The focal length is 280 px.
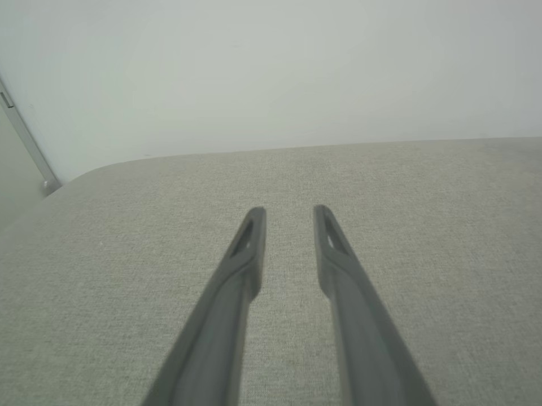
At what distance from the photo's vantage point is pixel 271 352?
194mm

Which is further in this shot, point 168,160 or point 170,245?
point 168,160

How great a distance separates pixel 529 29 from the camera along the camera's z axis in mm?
478

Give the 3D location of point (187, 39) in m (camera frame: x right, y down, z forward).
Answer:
(-0.171, -0.338, 0.572)

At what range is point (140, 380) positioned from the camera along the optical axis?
19.3 centimetres

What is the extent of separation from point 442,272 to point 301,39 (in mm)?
519

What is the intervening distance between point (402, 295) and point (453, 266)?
2.23 inches

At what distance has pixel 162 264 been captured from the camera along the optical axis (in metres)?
0.270

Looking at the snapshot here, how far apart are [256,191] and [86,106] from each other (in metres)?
0.571

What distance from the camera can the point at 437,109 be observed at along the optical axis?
23.19 inches

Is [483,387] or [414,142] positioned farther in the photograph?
[414,142]

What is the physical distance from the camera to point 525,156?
35.4 cm

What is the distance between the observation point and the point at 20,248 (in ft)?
1.099

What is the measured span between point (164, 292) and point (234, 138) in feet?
1.638

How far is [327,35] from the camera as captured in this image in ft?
1.752

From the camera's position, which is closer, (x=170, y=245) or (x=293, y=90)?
(x=170, y=245)

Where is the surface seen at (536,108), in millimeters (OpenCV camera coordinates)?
(628, -224, 560)

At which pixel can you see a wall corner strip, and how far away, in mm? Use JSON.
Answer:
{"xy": [4, 102], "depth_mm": 680}
